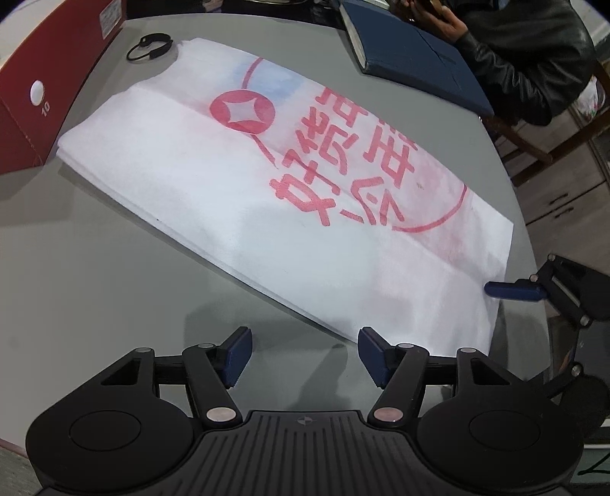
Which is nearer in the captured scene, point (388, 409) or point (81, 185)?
point (388, 409)

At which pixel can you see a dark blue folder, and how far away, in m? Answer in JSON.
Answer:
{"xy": [412, 61], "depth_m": 0.295}

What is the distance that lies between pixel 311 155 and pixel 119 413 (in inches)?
8.26

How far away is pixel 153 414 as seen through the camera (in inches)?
2.20

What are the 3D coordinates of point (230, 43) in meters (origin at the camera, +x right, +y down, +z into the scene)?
(-0.085, -0.242, 0.232)

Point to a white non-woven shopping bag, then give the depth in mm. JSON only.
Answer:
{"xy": [236, 179], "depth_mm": 189}

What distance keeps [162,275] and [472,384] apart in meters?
0.167

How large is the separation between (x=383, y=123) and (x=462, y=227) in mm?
131

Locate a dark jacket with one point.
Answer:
[534, 50]

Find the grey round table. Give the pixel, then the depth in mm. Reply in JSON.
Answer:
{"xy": [88, 260], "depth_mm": 145}

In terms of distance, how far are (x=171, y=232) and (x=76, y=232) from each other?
7.3 cm

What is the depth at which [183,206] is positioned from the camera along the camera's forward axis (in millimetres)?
172

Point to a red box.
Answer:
[46,76]

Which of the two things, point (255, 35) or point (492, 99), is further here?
point (492, 99)

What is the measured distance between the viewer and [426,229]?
0.231 metres

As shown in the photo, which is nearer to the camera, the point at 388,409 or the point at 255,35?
the point at 388,409

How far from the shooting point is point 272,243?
0.184m

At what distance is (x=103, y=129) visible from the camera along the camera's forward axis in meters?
0.165

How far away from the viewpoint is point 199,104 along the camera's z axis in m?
0.197

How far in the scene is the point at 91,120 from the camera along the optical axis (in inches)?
6.42

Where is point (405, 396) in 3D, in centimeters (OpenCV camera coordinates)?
(2.6, 3.5, 6.8)

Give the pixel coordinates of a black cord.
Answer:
(151,46)

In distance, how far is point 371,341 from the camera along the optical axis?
11.9cm
